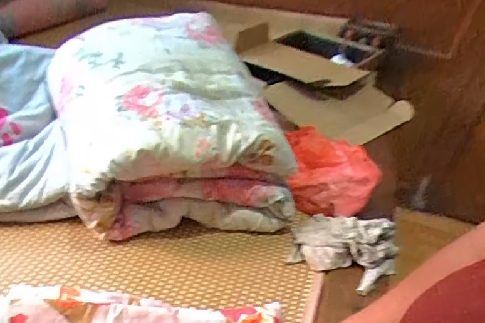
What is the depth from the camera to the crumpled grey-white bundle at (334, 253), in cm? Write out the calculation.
Edge pixels: (288, 255), (397, 255)
Real span parallel to the image plane ≈ 21.2 cm
Apparent span = 397 - 288 = 109 px
Focal length ≈ 430 px
Depth = focal length * real span / apparent span = 430 * 21.2 / 109 = 83.6 cm
